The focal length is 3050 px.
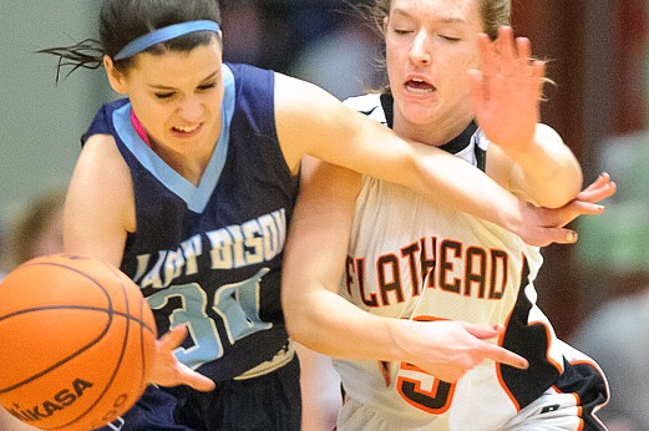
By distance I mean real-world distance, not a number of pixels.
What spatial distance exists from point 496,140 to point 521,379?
0.91 m

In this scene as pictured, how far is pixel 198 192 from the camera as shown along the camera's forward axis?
7225mm

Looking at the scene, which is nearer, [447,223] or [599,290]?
[447,223]

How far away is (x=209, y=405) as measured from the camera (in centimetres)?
765

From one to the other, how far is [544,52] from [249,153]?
509 inches

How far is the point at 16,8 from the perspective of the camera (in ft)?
54.9

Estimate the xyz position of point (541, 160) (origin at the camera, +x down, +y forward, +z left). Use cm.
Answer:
(-12, 677, -48)

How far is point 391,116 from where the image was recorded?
7527 millimetres

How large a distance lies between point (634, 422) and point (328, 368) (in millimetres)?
1455

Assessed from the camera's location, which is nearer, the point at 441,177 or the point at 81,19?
the point at 441,177

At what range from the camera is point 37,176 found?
54.7 ft

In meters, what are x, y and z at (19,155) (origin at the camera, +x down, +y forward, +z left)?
(-0.33, 16.71, 1.67)

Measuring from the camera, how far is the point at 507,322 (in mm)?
7460

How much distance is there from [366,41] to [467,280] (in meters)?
12.0

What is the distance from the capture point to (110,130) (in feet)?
23.6

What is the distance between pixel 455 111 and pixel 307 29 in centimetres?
1191

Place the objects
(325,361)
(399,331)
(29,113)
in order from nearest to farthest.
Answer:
(399,331)
(325,361)
(29,113)

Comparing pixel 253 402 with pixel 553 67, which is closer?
pixel 253 402

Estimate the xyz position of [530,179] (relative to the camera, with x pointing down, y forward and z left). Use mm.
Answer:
(-80, 6908, -465)

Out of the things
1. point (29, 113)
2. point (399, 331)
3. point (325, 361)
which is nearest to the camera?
point (399, 331)

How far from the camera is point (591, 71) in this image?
1985 centimetres

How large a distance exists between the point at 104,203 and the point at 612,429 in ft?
20.8

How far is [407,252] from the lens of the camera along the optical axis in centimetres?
735
